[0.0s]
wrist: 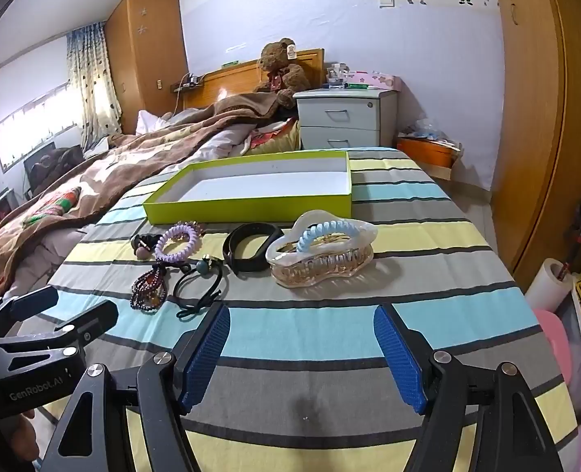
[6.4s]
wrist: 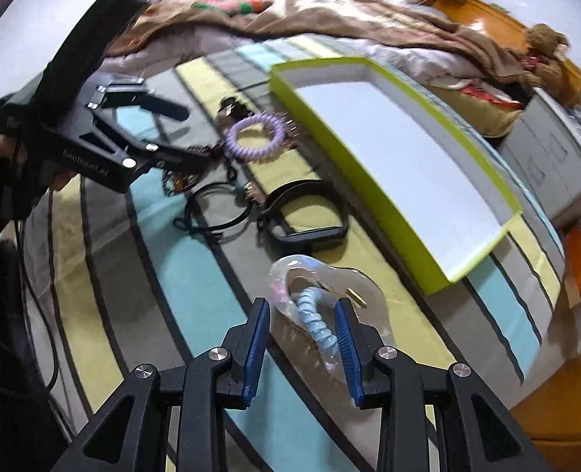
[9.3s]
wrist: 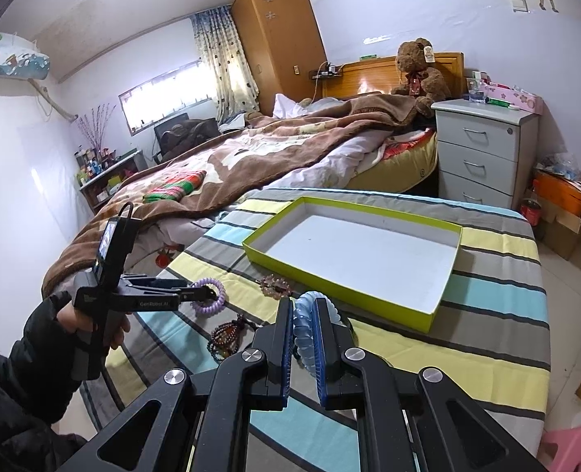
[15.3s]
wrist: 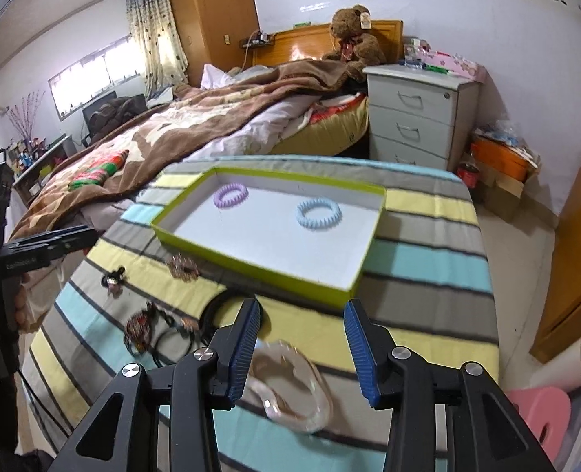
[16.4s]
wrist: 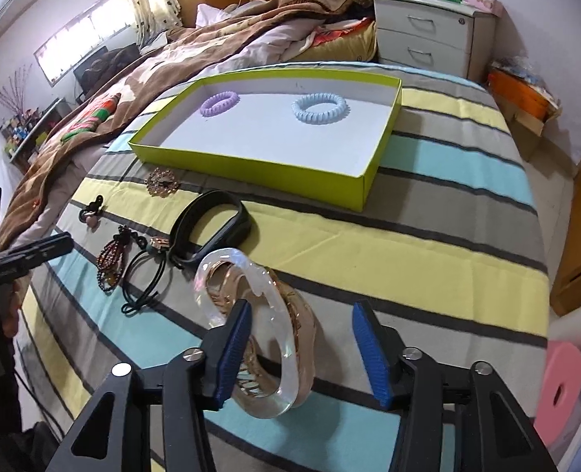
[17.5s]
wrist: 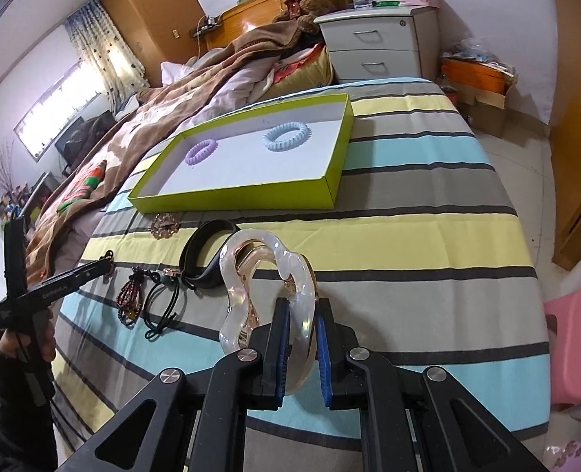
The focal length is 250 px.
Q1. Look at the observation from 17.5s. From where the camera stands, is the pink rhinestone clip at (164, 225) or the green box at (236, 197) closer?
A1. the green box

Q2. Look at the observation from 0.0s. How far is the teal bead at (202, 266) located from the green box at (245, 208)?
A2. about 8.5cm

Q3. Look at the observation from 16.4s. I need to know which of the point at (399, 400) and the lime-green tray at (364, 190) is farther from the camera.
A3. the lime-green tray at (364, 190)

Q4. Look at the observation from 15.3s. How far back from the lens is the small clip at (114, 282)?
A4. about 26.9cm

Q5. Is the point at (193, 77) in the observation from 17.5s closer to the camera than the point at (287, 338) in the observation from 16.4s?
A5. nope

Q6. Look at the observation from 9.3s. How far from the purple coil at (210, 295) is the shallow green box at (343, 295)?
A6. about 18.0cm

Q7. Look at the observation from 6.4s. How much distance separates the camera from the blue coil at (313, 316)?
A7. about 11.9cm

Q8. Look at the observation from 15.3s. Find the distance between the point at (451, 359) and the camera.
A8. about 15.5cm

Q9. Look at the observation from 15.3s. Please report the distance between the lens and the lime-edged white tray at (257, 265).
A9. about 22.4cm

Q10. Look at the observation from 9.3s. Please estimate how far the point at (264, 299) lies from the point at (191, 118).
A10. about 279.3cm

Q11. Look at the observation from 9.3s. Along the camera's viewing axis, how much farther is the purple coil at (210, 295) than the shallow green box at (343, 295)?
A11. about 6.6cm

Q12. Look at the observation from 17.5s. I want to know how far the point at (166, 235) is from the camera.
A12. about 25.5cm

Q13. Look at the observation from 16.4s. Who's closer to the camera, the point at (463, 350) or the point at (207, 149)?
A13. the point at (463, 350)

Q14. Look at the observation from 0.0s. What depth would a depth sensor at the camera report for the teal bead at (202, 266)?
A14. about 22.3cm

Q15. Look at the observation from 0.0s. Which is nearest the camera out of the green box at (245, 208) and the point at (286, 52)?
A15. the green box at (245, 208)

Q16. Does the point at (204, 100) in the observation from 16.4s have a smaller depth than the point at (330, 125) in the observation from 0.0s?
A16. yep

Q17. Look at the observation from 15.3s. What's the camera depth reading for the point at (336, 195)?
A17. about 31.5cm

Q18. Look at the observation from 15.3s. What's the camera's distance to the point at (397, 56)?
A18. about 95.0cm

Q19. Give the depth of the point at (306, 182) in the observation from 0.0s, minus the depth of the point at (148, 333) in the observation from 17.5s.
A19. 17.0cm

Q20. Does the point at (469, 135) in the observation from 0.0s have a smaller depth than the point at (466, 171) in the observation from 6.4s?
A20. nope

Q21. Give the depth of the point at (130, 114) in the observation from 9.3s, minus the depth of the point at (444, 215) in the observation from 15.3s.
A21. 190.2cm

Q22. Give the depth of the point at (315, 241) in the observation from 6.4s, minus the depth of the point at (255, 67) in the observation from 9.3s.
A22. -207.7cm

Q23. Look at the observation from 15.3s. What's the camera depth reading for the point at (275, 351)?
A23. about 16.8cm

